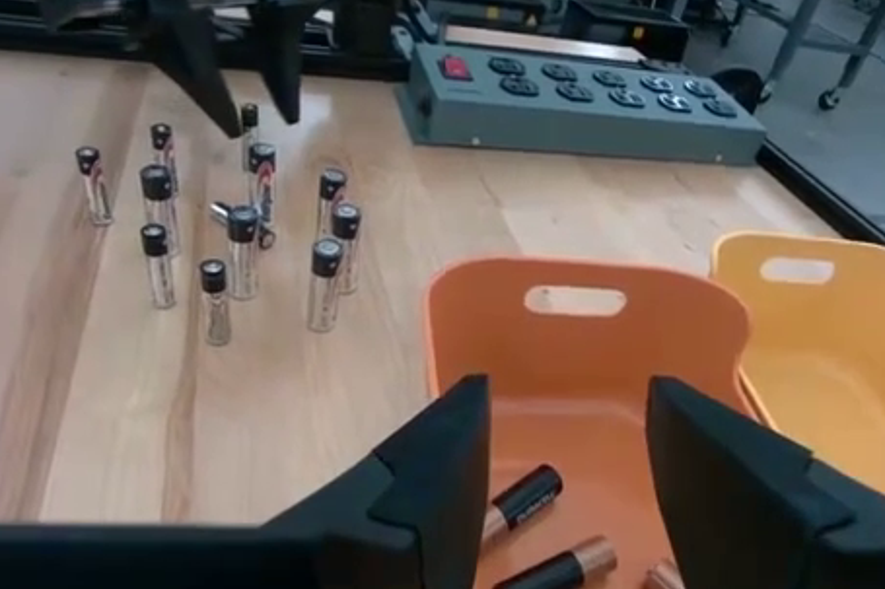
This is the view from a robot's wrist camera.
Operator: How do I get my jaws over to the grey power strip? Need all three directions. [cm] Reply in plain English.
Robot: I can touch the grey power strip with my fingertips by moving 3 cm left, 2 cm up and 41 cm forward.
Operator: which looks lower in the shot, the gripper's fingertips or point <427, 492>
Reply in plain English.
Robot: In the shot, point <427, 492> appears lower than the gripper's fingertips.
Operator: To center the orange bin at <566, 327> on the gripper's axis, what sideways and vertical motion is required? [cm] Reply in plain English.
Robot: To center the orange bin at <566, 327> on the tool axis, the gripper moves 1 cm right and 6 cm down.
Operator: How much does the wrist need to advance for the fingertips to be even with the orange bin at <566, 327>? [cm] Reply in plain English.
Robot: The forward distance from the fingertips along the tool axis to the orange bin at <566, 327> is 16 cm.
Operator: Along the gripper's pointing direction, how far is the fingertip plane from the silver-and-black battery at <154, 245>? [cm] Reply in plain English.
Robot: Only counting the approach direction, the silver-and-black battery at <154, 245> is forward of the fingertip plane by 17 cm.
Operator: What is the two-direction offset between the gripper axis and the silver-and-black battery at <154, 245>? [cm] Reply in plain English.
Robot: The alignment correction needed for the silver-and-black battery at <154, 245> in gripper coordinates is 17 cm left and 3 cm down.
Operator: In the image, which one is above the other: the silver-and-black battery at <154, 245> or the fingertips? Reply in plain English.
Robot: In the image, the silver-and-black battery at <154, 245> is above the fingertips.
